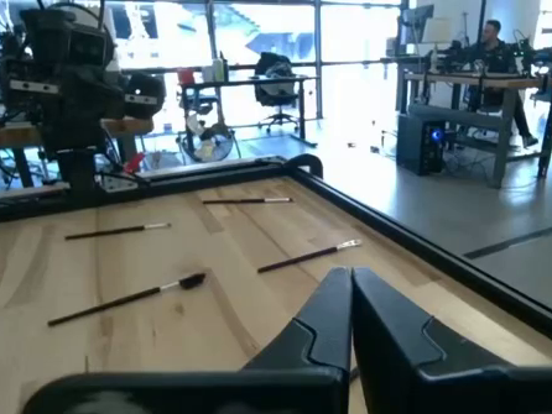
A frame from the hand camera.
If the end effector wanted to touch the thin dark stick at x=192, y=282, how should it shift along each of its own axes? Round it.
Left: 0.15 m, down: 0.16 m, forward: 0.29 m
